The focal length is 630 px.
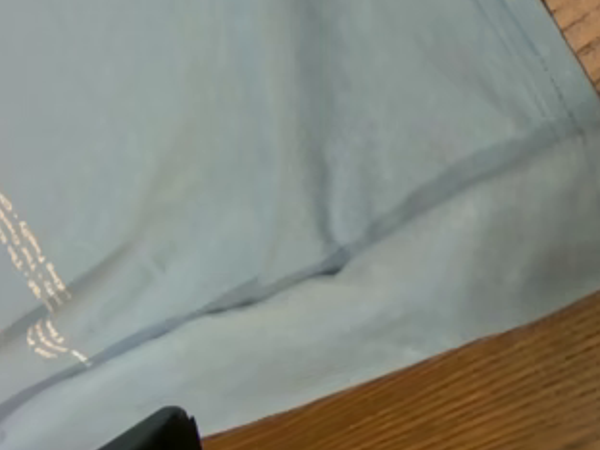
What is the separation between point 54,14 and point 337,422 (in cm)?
19.2

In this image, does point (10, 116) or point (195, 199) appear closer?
point (195, 199)

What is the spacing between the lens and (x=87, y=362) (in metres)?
0.311

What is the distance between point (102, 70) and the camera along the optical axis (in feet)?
0.835

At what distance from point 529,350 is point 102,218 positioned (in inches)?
7.18

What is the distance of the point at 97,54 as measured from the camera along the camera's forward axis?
254 millimetres

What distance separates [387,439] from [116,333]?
0.438ft

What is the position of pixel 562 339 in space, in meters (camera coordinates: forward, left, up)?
(0.179, -0.079, -0.035)

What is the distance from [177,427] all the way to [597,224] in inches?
4.90

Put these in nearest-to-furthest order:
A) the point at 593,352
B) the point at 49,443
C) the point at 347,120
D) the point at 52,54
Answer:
the point at 593,352 < the point at 347,120 < the point at 52,54 < the point at 49,443

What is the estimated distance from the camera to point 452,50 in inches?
6.88

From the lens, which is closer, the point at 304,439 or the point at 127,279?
the point at 304,439

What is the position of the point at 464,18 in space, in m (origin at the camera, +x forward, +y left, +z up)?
(0.170, -0.046, 0.058)

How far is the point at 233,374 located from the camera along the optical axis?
0.257m

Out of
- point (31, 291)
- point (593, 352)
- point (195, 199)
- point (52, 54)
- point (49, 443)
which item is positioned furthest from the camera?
point (49, 443)

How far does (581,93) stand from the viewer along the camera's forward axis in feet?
0.517

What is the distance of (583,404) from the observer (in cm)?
18.1

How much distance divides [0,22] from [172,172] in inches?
4.05

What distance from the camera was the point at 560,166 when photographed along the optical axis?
16.4 centimetres

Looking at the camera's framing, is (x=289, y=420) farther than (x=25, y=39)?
No

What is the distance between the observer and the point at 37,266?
1.025 ft

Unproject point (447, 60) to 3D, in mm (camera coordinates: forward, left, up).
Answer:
(176, -43, 48)

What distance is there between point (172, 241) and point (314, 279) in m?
0.066
